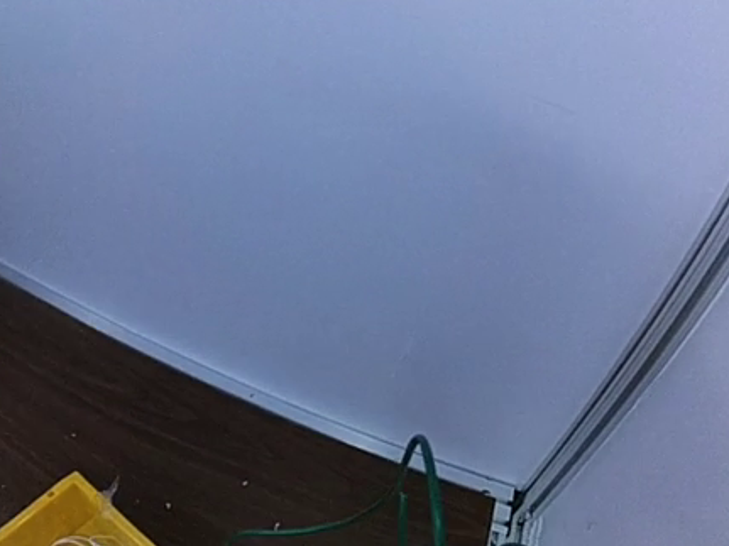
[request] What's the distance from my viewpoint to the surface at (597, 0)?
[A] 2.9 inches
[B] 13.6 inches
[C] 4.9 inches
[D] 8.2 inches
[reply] B
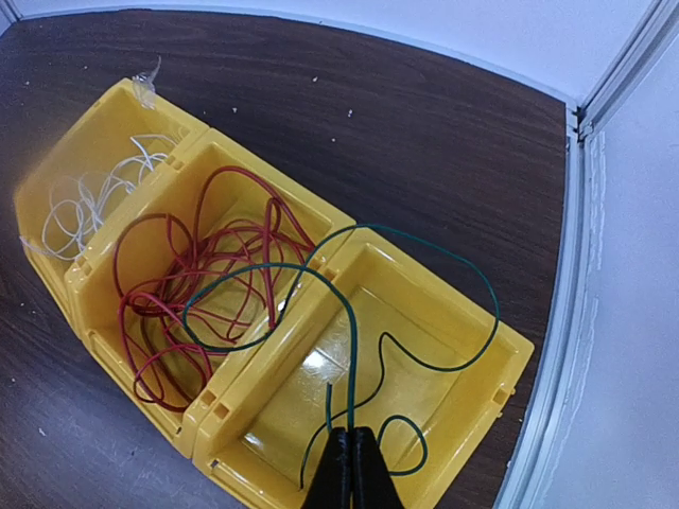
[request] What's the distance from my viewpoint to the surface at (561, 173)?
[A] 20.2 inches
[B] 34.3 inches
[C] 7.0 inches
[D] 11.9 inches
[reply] D
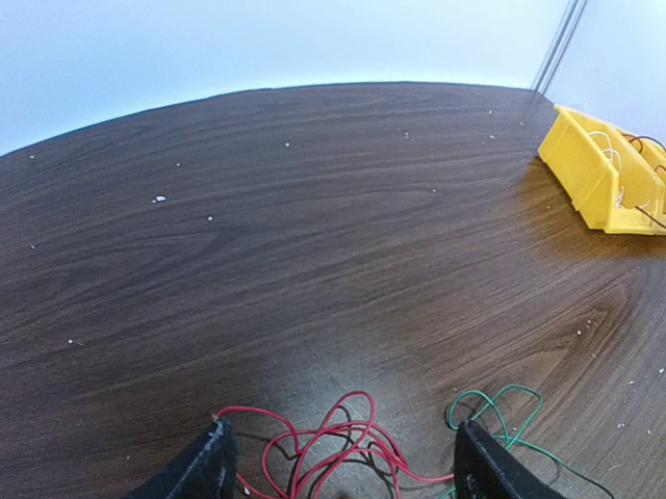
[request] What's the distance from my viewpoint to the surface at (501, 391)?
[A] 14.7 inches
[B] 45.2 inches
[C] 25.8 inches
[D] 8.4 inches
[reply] D
